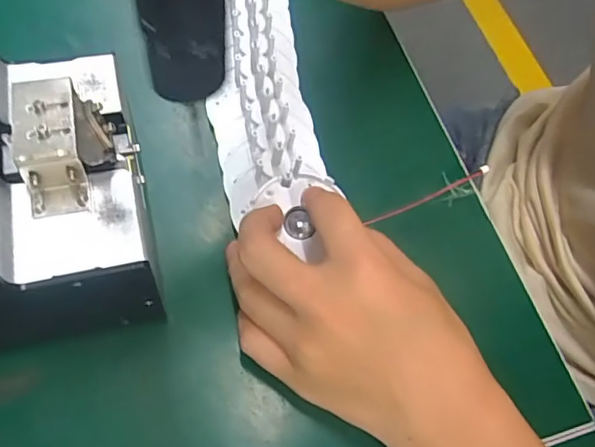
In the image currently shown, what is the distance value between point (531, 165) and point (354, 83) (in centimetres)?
15.7

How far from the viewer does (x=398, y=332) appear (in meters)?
0.235

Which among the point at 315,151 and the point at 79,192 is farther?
the point at 315,151

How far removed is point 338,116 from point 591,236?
0.651 ft

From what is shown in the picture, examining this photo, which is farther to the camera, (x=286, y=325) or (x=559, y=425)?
(x=559, y=425)

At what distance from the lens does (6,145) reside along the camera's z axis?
25.1cm

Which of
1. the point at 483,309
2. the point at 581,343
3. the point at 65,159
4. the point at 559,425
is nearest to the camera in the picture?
the point at 65,159

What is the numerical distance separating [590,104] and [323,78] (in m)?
0.187

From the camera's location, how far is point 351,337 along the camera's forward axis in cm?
23.5

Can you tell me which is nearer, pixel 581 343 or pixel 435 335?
pixel 435 335

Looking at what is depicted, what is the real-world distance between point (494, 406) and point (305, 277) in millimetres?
99

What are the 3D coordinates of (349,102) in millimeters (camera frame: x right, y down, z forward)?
(41, -95, 426)

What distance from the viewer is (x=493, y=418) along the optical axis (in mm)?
232

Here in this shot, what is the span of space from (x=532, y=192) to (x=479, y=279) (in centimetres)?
11.4

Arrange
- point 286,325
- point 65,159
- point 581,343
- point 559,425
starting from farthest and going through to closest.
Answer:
point 581,343, point 559,425, point 286,325, point 65,159

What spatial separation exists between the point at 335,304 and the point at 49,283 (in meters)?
0.119

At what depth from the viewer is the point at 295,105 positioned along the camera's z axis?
1.174 feet

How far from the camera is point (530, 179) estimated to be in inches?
16.87

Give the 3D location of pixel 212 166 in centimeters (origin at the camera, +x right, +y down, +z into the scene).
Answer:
(-5.3, -3.5, 33.8)

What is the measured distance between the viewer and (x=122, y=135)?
0.268m

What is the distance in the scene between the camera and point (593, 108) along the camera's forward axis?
344 millimetres

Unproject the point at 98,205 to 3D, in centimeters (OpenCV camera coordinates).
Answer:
(-8.8, -0.8, 24.0)

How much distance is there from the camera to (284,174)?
1.080 feet
